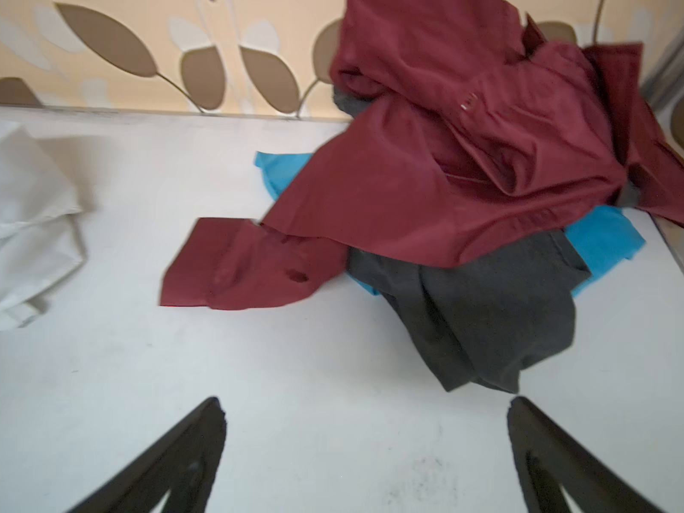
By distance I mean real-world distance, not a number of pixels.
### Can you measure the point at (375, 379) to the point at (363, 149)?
0.192 m.

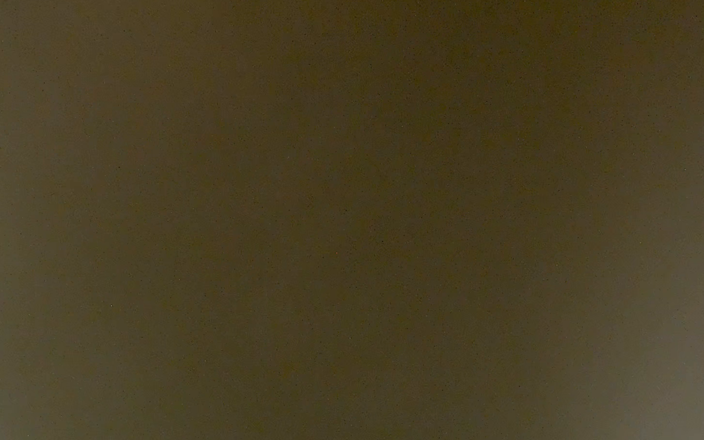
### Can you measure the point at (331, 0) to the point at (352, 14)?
0.002 m.

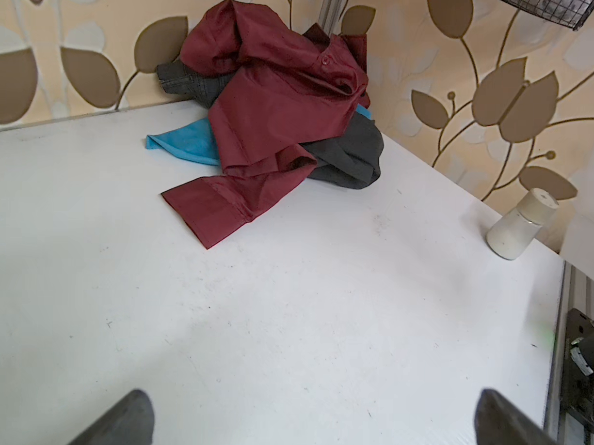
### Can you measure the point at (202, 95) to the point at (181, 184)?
0.198 m.

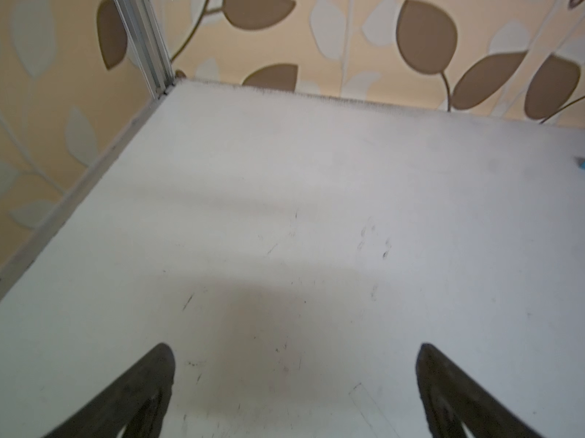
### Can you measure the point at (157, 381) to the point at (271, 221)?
0.179 m.

